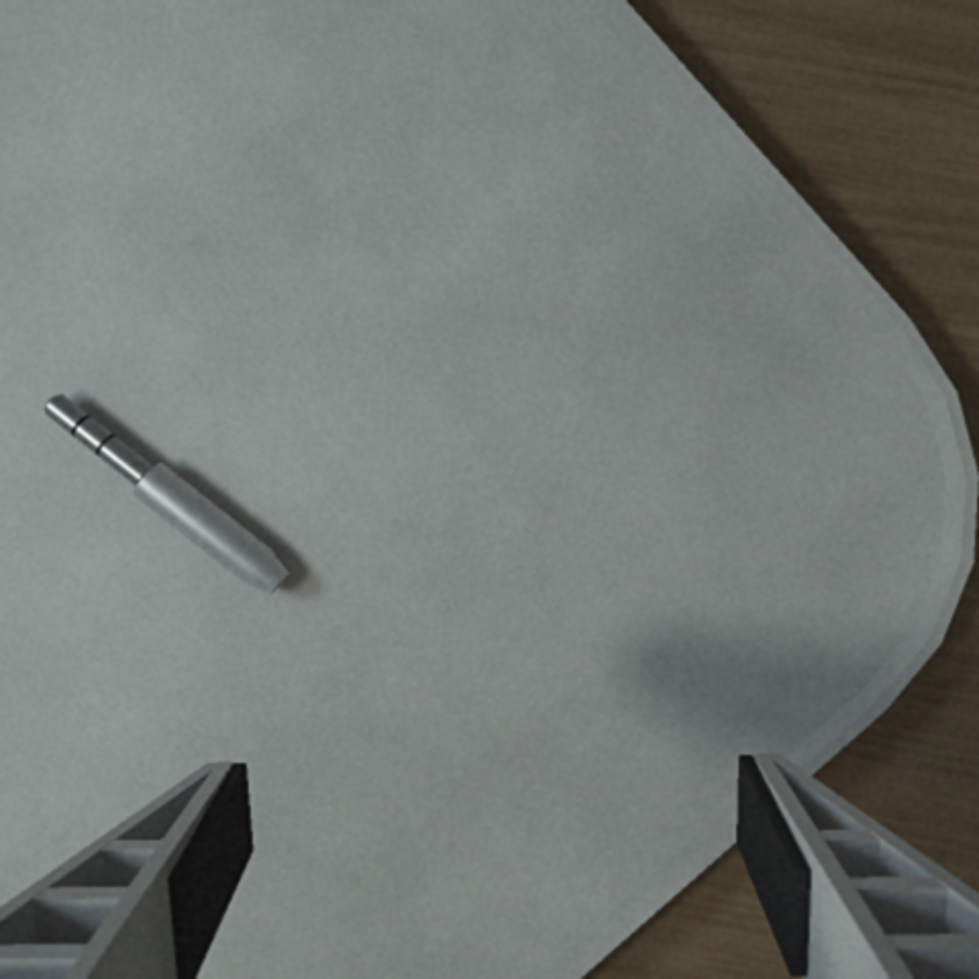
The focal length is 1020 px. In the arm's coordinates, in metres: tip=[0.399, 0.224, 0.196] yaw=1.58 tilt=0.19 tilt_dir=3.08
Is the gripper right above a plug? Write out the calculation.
Plug: at (176, 500)
Spot straight below the gripper: (495, 678)
Gap right in the picture ≈ -0.074 m
Gap up in the picture ≈ 0.046 m
Picture right, in the arm's axes = (cos(yaw), sin(yaw)) = (cos(1.58), sin(1.58)) = (-0.009, 1.000)
Picture up, in the arm's axes = (-sin(yaw), cos(yaw)) = (-1.000, -0.009)
Move = gap right · picture right + gap up · picture up = -0.074 · (-0.009, 1.000) + 0.046 · (-1.000, -0.009) = (-0.045, -0.074) m
New position = tip + move = (0.399, 0.224) + (-0.045, -0.074) = (0.354, 0.150) m
Length of the move = √((-0.045)² + (-0.074)²) = 0.087 m
Lined up (within 0.02 m)? 0.087 ≥ 0.02, so no
